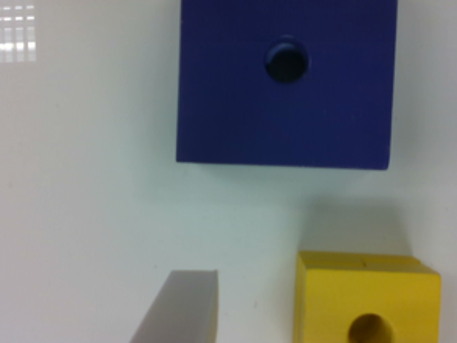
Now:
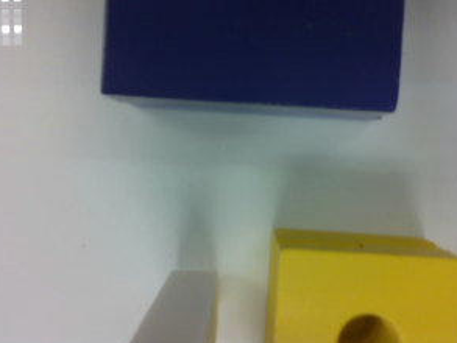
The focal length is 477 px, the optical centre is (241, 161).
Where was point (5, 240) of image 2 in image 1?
[100, 263]
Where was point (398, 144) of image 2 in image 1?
[391, 185]
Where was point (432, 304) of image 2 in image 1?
[416, 306]
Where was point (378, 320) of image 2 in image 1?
[377, 317]
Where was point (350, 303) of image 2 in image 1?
[357, 306]
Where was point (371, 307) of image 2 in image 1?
[373, 309]
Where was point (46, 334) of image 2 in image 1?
[131, 332]
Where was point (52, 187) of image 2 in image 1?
[133, 223]
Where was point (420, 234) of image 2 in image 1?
[409, 253]
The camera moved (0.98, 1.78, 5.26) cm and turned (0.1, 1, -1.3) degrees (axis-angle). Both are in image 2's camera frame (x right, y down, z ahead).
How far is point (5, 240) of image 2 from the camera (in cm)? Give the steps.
Match in image 1: (100, 263)
Lens distortion: small
With the camera's turn undone = (100, 263) rotated by (-0.1, -1, 1.3) degrees = (89, 261)
Shift in x = 89 − 5 = 84 px
Pixels from centre = 89 − 241 = -152 px
Depth = (focal length × move right − pixels from centre × move ahead) ÷ shift = (477 × 0.98 − (-152) × 5.26) ÷ 84 = (467.46 − (-799.52)) ÷ 84 = 1266.98 ÷ 84 = 15.1 cm
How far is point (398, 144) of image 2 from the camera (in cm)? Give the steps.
Match in image 1: (391, 185)
Lens distortion: small
With the camera's turn undone = (391, 185) rotated by (-0.1, -1, 1.3) degrees = (381, 189)
Shift in y = 189 − 144 = 45 px
Pixels from centre = 189 − 161 = 28 px
Depth = (focal length × move down − pixels from centre × move ahead) ÷ shift = (477 × 1.78 − 28 × 5.26) ÷ 45 = (849.06 − 147.28) ÷ 45 = 701.78 ÷ 45 = 15.6 cm
